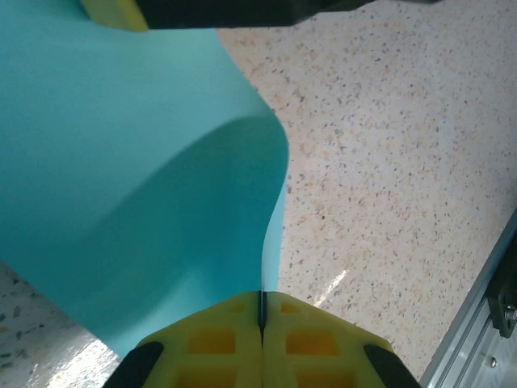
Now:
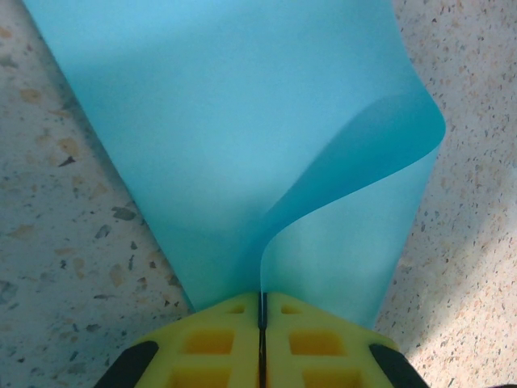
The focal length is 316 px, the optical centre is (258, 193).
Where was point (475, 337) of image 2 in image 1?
[371, 284]
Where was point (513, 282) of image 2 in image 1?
[400, 231]
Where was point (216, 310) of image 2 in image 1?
on the gripper
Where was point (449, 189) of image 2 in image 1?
[310, 153]
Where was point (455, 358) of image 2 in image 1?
[353, 305]
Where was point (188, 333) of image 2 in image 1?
on the gripper
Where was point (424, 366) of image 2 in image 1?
hidden
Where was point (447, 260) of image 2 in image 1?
[323, 217]
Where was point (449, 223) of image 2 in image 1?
[318, 183]
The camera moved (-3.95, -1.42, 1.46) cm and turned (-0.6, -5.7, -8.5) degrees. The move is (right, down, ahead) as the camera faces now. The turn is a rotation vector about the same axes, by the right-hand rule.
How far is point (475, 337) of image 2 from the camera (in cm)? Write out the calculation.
Match in image 1: (371, 284)
Lens distortion: small
With the camera's turn undone = (371, 284) rotated by (0.6, 5.7, 8.5) degrees = (392, 303)
Shift in x = 392 - 475 = -83 px
Pixels from centre = 392 - 258 = 134 px
Depth = (focal length * move right - pixels from centre * move ahead) / shift = (316 * (-3.95) - 134 * 1.46) / (-83) = (-1248.2 - 195.64) / (-83) = -1443.84 / (-83) = 17.4 cm
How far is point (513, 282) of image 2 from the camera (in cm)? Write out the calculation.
Match in image 1: (400, 231)
Lens distortion: small
With the camera's turn undone = (400, 231) rotated by (0.6, 5.7, 8.5) degrees = (432, 253)
Shift in x = 432 - 513 = -81 px
Pixels from centre = 432 - 258 = 174 px
Depth = (focal length * move right - pixels from centre * move ahead) / shift = (316 * (-3.95) - 174 * 1.46) / (-81) = (-1248.2 - 254.04) / (-81) = -1502.24 / (-81) = 18.5 cm
